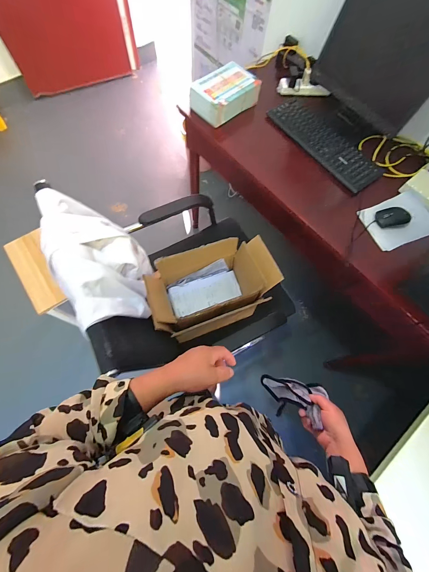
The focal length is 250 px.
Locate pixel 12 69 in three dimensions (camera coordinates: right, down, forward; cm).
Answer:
(-127.0, -136.1, 159.4)

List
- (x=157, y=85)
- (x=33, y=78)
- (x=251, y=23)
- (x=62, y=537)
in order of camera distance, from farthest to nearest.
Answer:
(x=157, y=85) > (x=33, y=78) > (x=251, y=23) > (x=62, y=537)

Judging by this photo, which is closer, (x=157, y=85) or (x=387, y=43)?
(x=387, y=43)

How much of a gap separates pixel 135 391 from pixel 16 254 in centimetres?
92.7

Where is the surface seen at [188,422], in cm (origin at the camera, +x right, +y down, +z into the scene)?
(-2.8, 14.8, 27.6)

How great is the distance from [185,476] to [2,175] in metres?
2.36

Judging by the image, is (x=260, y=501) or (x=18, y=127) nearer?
(x=260, y=501)

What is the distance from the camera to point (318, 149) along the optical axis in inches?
33.14

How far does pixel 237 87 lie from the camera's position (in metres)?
0.84

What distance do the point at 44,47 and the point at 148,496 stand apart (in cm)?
239.0

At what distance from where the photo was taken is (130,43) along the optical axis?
69.29 inches

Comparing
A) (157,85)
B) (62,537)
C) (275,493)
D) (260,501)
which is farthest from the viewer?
(157,85)

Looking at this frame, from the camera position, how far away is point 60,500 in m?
0.17

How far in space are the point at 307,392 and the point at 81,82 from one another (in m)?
2.39

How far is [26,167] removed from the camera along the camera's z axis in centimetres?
183.1

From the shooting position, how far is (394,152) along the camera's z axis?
2.786 feet

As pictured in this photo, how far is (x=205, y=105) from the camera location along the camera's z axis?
82.5 cm

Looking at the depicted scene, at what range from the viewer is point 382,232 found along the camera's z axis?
75.4 centimetres

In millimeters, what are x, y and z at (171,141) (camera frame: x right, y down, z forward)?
(-296, -993, 1745)

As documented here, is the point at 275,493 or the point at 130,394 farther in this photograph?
the point at 130,394

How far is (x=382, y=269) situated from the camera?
2.381 ft

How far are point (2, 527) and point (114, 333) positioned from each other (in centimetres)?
45.5

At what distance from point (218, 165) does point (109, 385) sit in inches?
33.11
